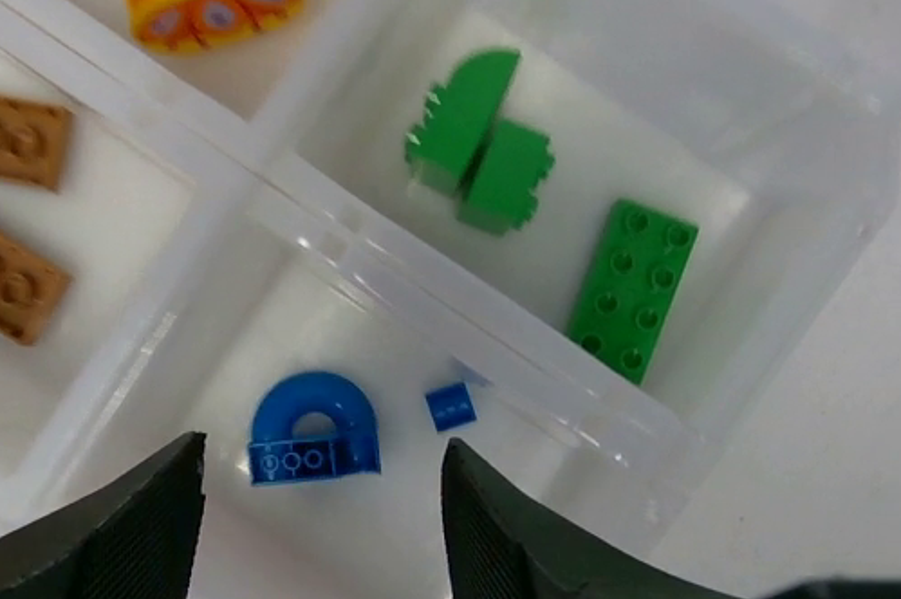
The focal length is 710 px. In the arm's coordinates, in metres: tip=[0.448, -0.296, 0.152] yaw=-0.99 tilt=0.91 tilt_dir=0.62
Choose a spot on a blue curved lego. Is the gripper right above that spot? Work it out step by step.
Blue curved lego: at (284, 457)
Going straight down, the gripper lands at: (350, 420)
Gap right in the picture ≈ -0.023 m
Gap up in the picture ≈ -0.013 m
Picture right, in the arm's axes = (cos(yaw), sin(yaw)) = (cos(-0.99), sin(-0.99)) = (0.549, -0.836)
Picture up, in the arm's axes = (-sin(yaw), cos(yaw)) = (0.836, 0.549)
Move = gap right × picture right + gap up × picture up = -0.023 × (0.549, -0.836) + (-0.013) × (0.836, 0.549) = (-0.023, 0.012) m
Target = tip + move = (0.448, -0.296) + (-0.023, 0.012) = (0.425, -0.284) m
Length of the move = √((-0.023)² + 0.012²) = 0.026 m
Lined up (within 0.02 m)? 0.026 ≥ 0.02, so no
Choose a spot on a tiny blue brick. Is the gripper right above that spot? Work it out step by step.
Tiny blue brick: at (452, 408)
Going straight down, the gripper lands at: (350, 420)
Gap right in the picture ≈ 0.039 m
Gap up in the picture ≈ 0.004 m
Picture right, in the arm's axes = (cos(yaw), sin(yaw)) = (cos(-0.99), sin(-0.99)) = (0.549, -0.836)
Picture up, in the arm's axes = (-sin(yaw), cos(yaw)) = (0.836, 0.549)
Move = gap right × picture right + gap up × picture up = 0.039 × (0.549, -0.836) + 0.004 × (0.836, 0.549) = (0.025, -0.030) m
Target = tip + move = (0.448, -0.296) + (0.025, -0.030) = (0.473, -0.326) m
Length of the move = √(0.025² + (-0.030)²) = 0.039 m
Lined up (within 0.02 m)? 0.039 ≥ 0.02, so no
